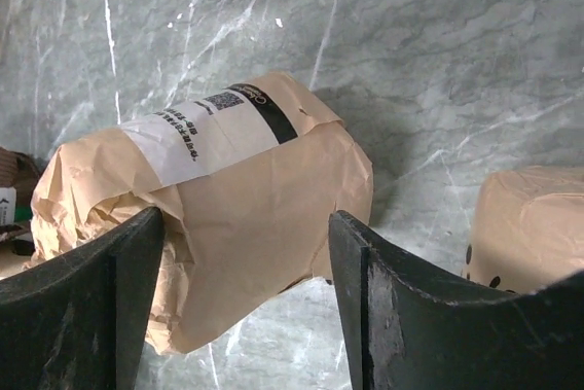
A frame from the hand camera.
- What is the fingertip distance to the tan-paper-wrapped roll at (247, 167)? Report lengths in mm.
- 20 mm
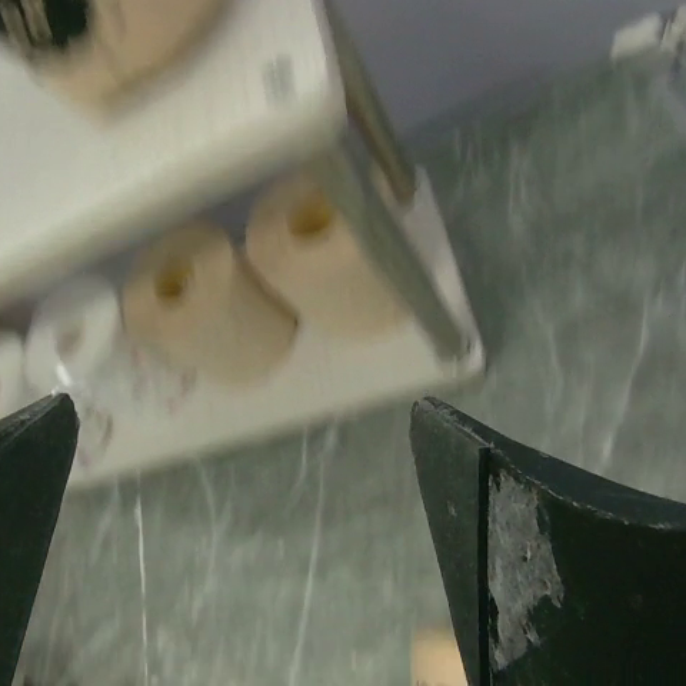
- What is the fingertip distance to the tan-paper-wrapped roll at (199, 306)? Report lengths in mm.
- 290 mm
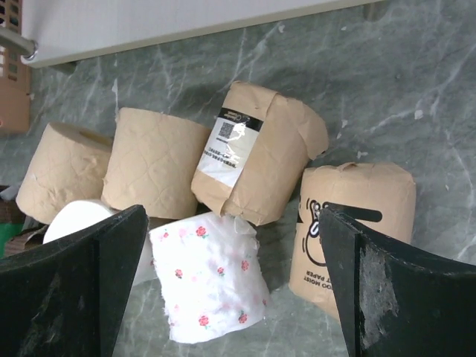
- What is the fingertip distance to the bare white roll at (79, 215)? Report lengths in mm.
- 234 mm
